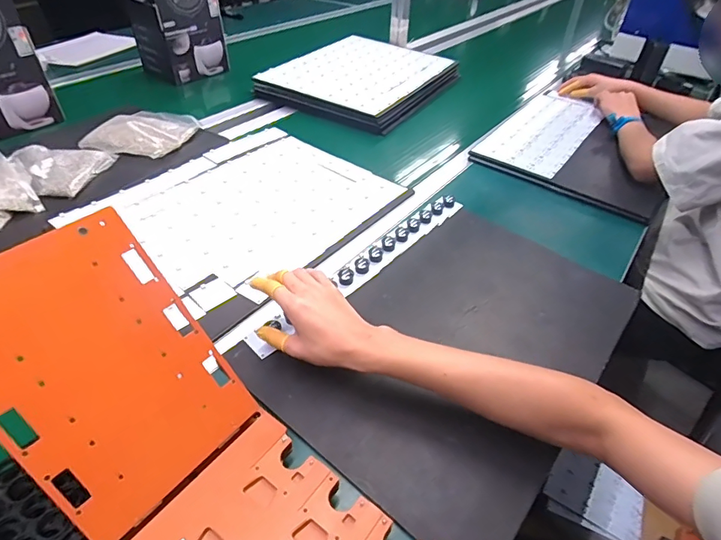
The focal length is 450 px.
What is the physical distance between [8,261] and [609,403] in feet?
1.683

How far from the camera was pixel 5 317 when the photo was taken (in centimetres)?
34.5

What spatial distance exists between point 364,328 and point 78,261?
271 millimetres

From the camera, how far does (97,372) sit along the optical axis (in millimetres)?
375

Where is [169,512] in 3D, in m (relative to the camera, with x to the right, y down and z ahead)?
(-0.162, 0.207, 0.388)

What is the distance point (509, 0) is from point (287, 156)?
7.113 feet

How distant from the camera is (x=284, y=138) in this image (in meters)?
0.943

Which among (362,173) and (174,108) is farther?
(174,108)

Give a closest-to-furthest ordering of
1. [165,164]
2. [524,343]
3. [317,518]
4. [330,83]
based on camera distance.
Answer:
[317,518], [524,343], [165,164], [330,83]

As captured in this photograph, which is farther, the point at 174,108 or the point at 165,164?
the point at 174,108

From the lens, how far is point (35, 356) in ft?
1.156

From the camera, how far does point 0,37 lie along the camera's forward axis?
0.864m

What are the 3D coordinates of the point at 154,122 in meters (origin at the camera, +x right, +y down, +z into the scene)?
(-0.412, -0.298, 0.918)

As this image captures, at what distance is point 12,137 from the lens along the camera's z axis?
93.1 cm

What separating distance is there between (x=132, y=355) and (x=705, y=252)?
94.9 centimetres

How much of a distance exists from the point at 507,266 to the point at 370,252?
0.210 meters

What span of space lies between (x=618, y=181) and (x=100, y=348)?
918 mm

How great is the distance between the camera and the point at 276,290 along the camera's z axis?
505 mm

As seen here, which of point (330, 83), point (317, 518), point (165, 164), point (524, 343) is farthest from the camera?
point (330, 83)

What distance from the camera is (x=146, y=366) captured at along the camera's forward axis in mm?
397

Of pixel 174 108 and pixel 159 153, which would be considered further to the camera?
pixel 174 108

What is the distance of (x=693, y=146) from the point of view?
0.761 meters

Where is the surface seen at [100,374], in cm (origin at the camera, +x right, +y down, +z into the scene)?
(-21.2, 8.6, 37.5)
